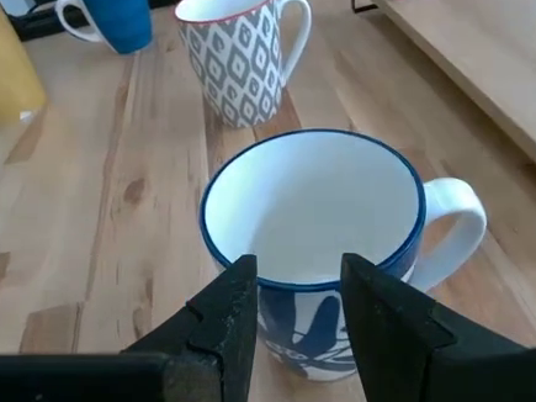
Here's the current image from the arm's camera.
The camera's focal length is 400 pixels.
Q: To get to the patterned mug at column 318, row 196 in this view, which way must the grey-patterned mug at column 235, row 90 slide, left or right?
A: Right
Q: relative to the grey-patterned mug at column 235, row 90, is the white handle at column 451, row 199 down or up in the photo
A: Down
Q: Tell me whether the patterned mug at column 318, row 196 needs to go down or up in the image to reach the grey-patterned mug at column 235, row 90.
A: Up
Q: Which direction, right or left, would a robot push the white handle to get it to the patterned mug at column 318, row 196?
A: Left
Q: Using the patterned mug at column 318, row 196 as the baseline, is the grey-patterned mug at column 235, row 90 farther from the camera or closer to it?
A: Farther
